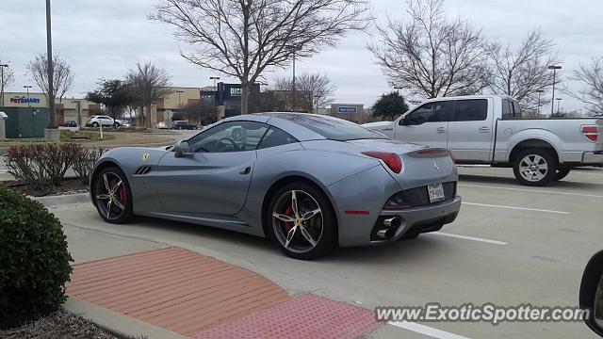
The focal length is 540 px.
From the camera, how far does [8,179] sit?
10.6 metres

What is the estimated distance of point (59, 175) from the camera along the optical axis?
9.08 m

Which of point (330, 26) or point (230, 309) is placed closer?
point (230, 309)

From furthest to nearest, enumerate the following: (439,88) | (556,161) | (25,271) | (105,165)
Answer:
(439,88) → (556,161) → (105,165) → (25,271)

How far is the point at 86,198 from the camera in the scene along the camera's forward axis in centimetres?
862

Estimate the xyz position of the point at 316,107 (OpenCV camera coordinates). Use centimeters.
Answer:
(147, -619, 5388)

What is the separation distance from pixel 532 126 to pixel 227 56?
1264 centimetres

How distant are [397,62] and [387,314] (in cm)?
2309

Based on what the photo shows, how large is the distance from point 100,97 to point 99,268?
58517mm

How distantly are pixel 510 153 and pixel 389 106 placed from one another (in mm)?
28615

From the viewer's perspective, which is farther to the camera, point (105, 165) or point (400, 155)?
point (105, 165)

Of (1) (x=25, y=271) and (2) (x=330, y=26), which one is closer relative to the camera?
(1) (x=25, y=271)

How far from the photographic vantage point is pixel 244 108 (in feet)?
68.6

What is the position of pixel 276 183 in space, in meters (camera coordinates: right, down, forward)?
(-0.25, 0.14, 5.31)

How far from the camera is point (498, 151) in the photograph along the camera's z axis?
37.9ft

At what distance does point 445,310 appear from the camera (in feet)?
12.9

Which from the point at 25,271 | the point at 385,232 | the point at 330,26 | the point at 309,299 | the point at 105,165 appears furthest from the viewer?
the point at 330,26

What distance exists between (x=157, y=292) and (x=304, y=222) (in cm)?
158

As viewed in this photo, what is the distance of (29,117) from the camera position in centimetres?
3350

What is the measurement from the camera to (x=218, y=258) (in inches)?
203

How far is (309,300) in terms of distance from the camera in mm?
4070

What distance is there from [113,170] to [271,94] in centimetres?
3790

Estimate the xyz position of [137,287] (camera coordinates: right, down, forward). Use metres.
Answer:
(-1.30, 0.94, 4.25)
